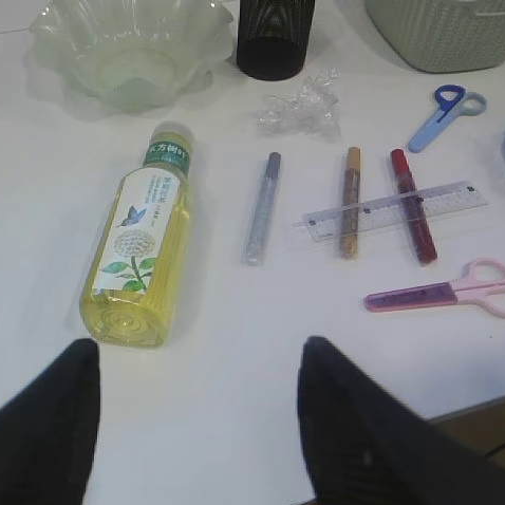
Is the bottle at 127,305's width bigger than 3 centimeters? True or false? true
